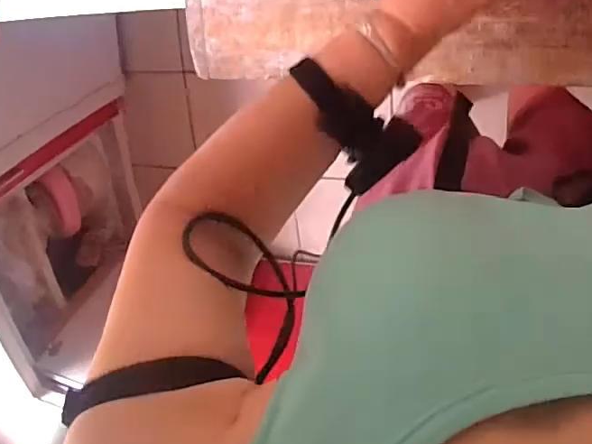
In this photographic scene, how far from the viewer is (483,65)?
49.9 cm

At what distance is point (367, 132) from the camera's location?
41.8cm

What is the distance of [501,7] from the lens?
45.8 cm

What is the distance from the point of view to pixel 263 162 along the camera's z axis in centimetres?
37.3

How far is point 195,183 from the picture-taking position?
37.1cm

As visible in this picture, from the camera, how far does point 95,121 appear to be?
5.257 ft

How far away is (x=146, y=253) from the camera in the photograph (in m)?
0.350

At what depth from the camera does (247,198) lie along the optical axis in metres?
0.377
